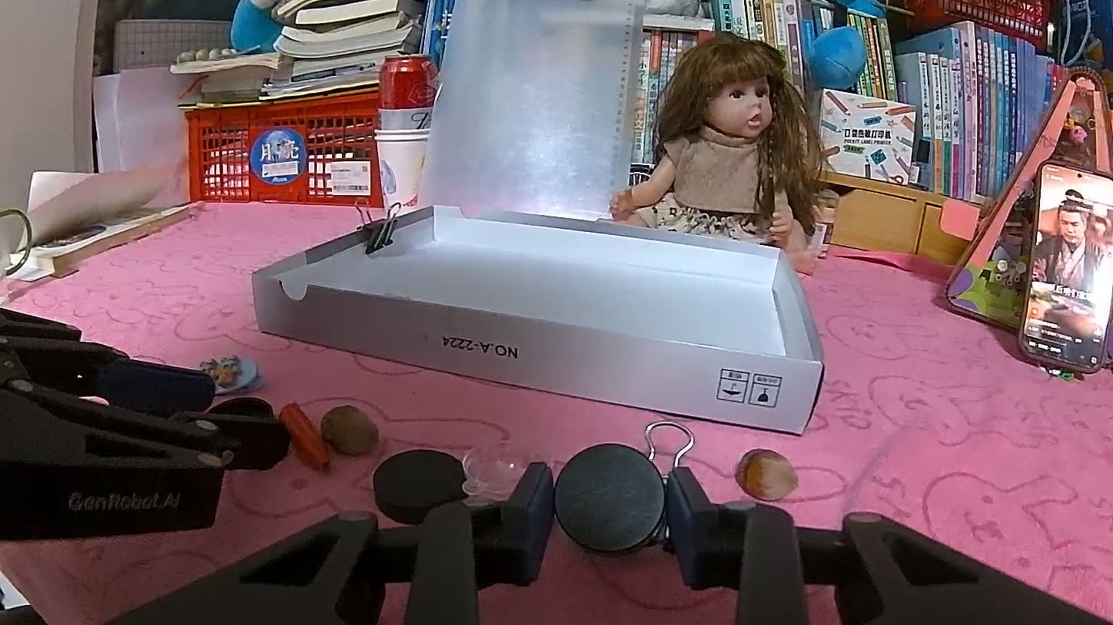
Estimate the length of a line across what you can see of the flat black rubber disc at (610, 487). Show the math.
Actual size ≈ 3.1 cm
Opposite edges: (610, 443), (610, 554)
Size in the image = 554 - 443 = 111 px
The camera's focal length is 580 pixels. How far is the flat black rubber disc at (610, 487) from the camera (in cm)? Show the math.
Depth = focal length × actual size / size in the image = 580 × 3.1 / 111 = 16.2 cm
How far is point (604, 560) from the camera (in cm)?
16.3
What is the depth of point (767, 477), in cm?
20.0
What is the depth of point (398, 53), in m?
0.594
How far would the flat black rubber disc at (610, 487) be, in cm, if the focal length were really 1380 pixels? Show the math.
Depth = focal length × actual size / size in the image = 1380 × 3.1 / 111 = 38.5 cm
